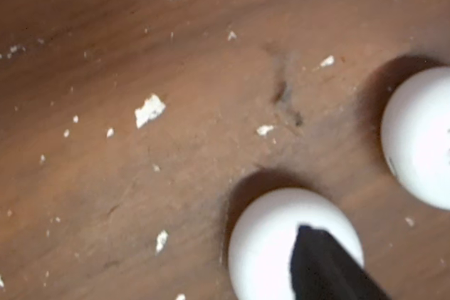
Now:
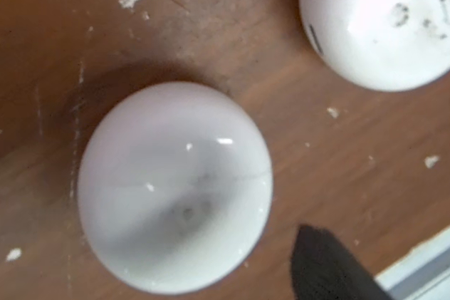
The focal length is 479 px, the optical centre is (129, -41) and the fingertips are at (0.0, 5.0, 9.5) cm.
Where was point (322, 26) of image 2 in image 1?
[397, 159]
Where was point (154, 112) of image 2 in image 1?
[281, 207]
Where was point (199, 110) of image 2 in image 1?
[311, 209]
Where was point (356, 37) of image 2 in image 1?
[421, 169]
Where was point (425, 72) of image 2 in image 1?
out of view
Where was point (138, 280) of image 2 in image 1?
out of view
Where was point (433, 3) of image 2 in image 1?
out of view
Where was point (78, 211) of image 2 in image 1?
[228, 272]
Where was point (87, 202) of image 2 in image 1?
[235, 266]
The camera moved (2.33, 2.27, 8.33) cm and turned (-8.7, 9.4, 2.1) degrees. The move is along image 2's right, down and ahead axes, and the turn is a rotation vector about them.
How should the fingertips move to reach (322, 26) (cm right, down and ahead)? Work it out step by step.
Same point in image 1: (397, 159)
Lens distortion: small, but non-square pixels can throw off triangulation
Estimated depth: about 12.0 cm
Right of the camera = (x - centre x) * depth / focal length = (322 - 129) * 12.0 / 479 = 4.8 cm
Down from the camera = (y - centre y) * depth / focal length = (26 - (-41)) * 12.0 / 479 = 1.7 cm
Offset = (right, down, depth) - fingertips = (4.8, 1.7, 12.0) - (0.0, 5.0, 9.5) = (4.8, -3.3, 2.5) cm
Between the fingers? no
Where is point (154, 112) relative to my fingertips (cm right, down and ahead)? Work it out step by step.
Same point in image 1: (281, 207)
Lens distortion: small
Without the rotation = (281, 207) rotated by (8.7, -9.4, -2.1) degrees = (198, 110)
Disparity in x = 198 - 154 = 44 px
Pixels from centre = 198 - 129 = 69 px
Depth = (focal length * move right - pixels from centre * move ahead) / disparity = (479 * 2.33 - 69 * 8.33) / 44 = (1116.07 - 574.77) / 44 = 541.3 / 44 = 12.3 cm
Right of the camera: about 0.7 cm
Down from the camera: about 3.7 cm
Offset = (right, down, depth) - fingertips = (0.7, 3.7, 12.3) - (0.0, 5.0, 9.5) = (0.7, -1.3, 2.8) cm
Between the fingers? no
